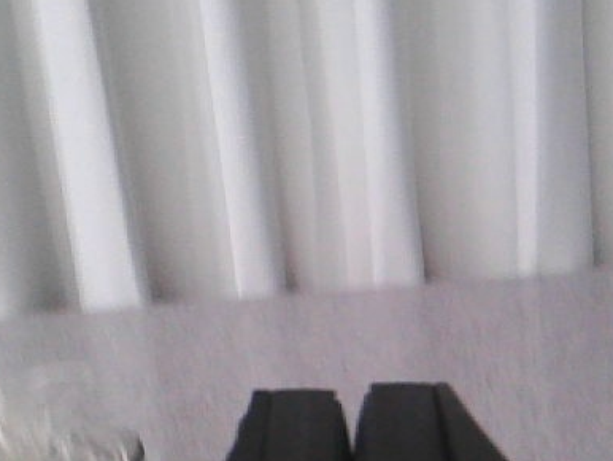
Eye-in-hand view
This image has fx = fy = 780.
In this image, the depth of point [474, 156] is roughly 73.4 centimeters.
Between point [164, 350] and point [481, 154], the distance is 34.0 centimeters.
The depth of point [481, 154] is 73.3 centimeters.
The distance between the lens and point [164, 350] is 64.5 centimeters.
